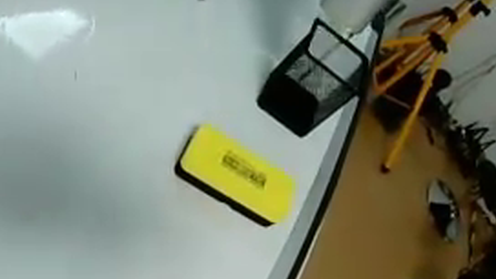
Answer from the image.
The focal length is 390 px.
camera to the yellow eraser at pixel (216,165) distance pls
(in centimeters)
33.5 centimeters
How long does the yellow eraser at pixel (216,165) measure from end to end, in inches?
4.4 inches
